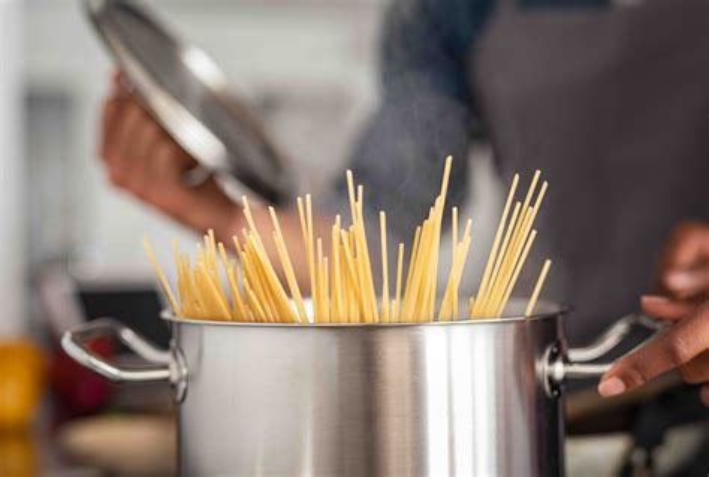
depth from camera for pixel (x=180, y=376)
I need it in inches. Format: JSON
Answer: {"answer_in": 39.3}
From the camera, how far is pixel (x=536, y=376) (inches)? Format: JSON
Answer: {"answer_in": 38.3}
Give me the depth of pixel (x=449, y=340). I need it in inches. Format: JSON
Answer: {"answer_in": 36.5}
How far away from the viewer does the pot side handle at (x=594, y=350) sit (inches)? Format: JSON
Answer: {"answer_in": 41.4}
